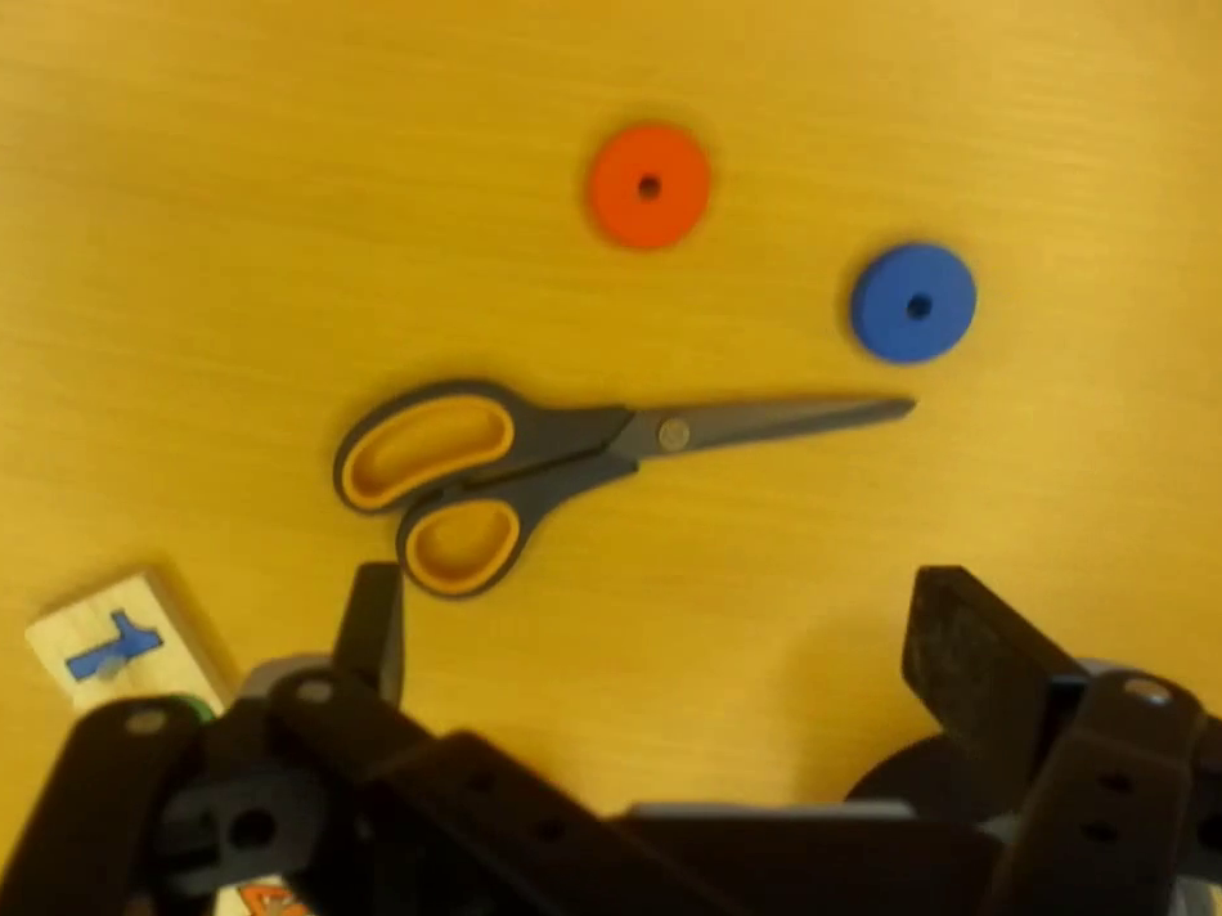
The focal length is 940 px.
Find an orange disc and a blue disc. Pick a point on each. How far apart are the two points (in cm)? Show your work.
Orange disc: pixel (651, 174), depth: about 29.2 cm
Blue disc: pixel (915, 290), depth: about 29.9 cm
Offset across the image: about 9.2 cm
Depth offset = 29.9 - 29.2 = 0.7 cm
Total distance = sqrt(offset across the image^2 + depth offset^2) = sqrt(9.2^2 + 0.7^2) = 9.2 cm
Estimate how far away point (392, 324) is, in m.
0.319
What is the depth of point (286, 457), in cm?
33.6
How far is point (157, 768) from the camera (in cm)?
9.8
